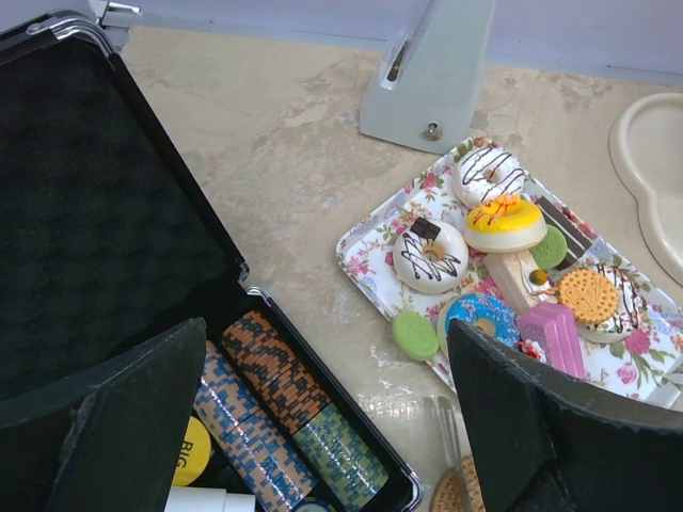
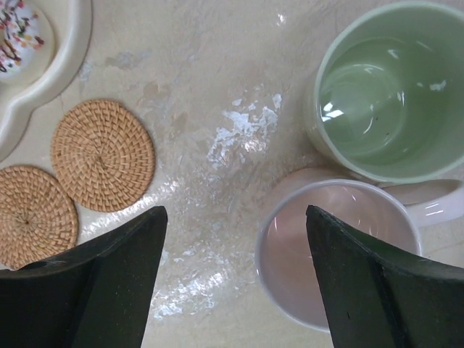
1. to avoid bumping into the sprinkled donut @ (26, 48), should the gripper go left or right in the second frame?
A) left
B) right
B
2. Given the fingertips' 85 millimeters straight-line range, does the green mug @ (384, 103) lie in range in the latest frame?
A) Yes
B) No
B
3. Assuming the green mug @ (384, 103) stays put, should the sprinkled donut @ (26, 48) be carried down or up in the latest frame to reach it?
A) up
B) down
B
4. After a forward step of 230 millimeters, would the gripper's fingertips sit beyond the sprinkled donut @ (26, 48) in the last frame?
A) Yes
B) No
A
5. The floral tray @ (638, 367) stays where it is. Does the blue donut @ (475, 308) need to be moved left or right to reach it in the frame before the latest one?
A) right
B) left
A
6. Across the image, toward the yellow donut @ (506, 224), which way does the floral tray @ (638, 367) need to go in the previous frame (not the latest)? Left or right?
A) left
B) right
A
